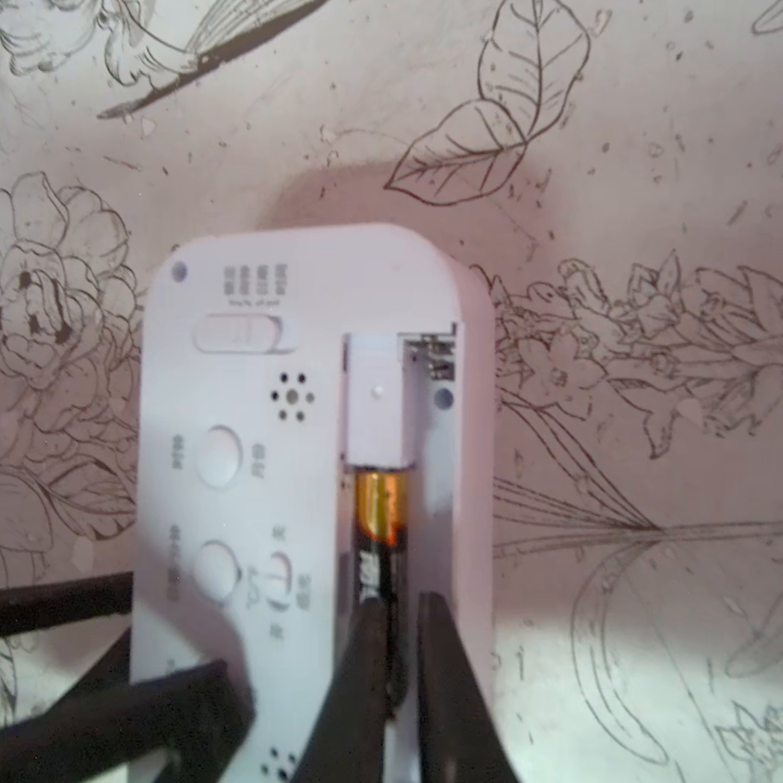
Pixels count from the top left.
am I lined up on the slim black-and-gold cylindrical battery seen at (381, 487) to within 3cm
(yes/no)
Yes
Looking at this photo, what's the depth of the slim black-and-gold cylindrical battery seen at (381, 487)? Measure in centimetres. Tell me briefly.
Estimated at 10.0cm.
